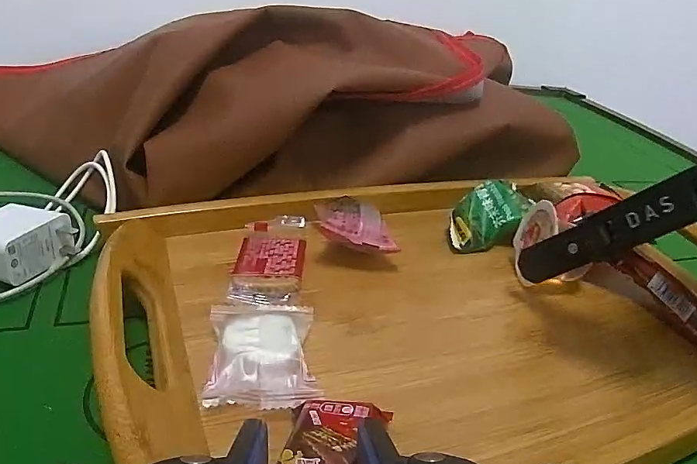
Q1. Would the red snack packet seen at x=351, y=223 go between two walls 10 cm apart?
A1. Yes.

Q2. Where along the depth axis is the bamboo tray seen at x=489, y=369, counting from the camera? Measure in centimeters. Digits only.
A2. 24.9

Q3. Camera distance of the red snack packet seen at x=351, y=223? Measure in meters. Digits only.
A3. 0.316

